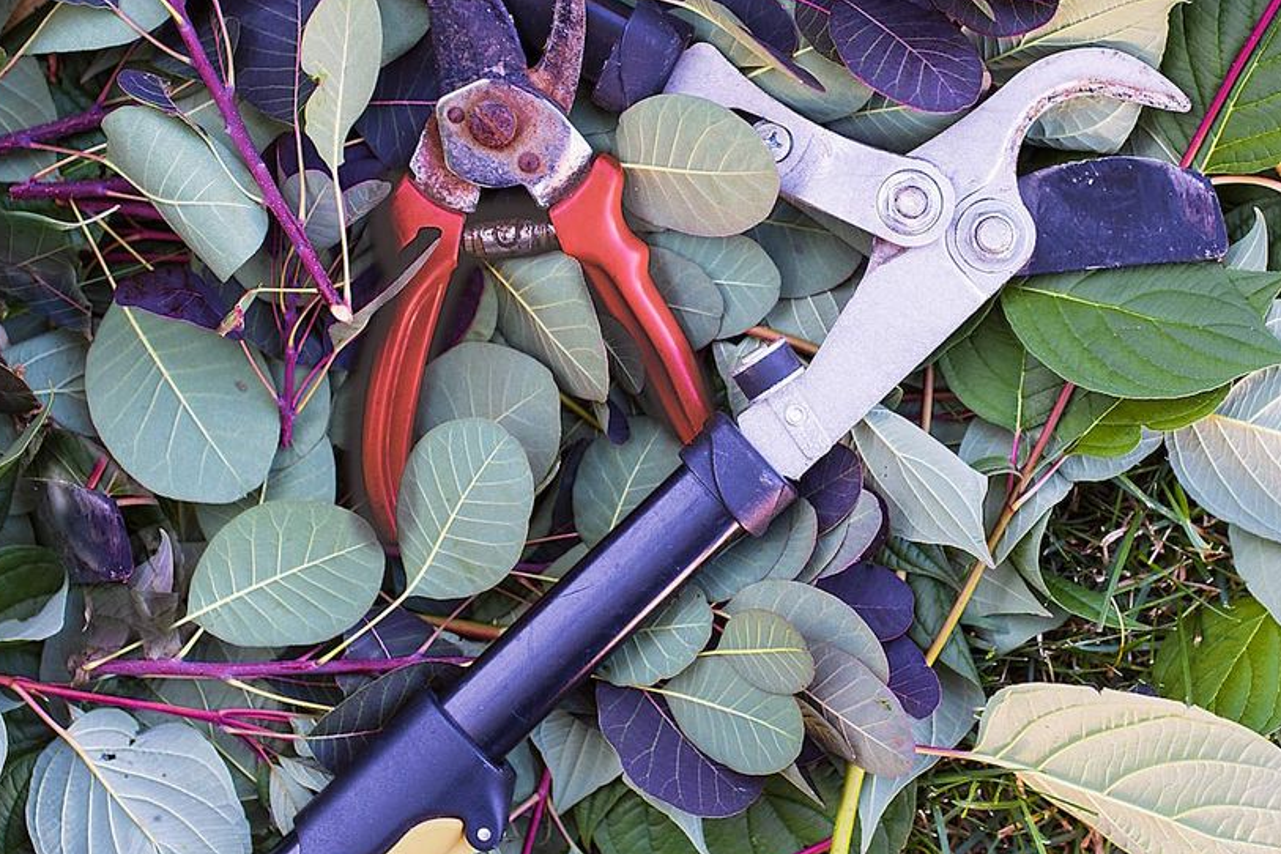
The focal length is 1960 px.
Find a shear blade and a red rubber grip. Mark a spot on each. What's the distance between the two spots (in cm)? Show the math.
Shear blade: pixel (1121, 215), depth ≈ 61.9 cm
Red rubber grip: pixel (402, 350), depth ≈ 59.9 cm
Gap in the image plane ≈ 22.6 cm
Depth gap = 61.9 - 59.9 = 2.0 cm
Distance = sqrt(gap in the image plane^2 + depth gap^2) = sqrt(22.6^2 + 2.0^2) = 22.7 cm
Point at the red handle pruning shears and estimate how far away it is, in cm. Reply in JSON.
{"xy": [506, 155], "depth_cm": 58.9}
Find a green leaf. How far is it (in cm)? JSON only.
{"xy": [1173, 780], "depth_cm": 64.5}
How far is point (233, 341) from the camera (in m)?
0.606
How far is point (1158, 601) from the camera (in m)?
0.683
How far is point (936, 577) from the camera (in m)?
0.663
